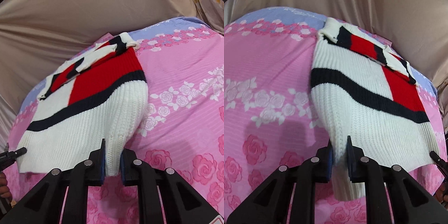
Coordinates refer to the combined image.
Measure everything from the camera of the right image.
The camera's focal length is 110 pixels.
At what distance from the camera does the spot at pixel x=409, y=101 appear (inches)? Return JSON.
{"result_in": 11.4}
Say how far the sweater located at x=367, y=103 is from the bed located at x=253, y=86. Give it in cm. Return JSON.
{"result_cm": 20.8}
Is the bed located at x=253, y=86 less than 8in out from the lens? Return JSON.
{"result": true}
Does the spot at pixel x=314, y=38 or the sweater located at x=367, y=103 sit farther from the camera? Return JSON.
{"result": "spot at pixel x=314, y=38"}
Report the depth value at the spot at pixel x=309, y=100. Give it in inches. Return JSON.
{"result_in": 6.4}
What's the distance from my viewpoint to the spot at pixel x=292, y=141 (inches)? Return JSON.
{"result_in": 5.1}
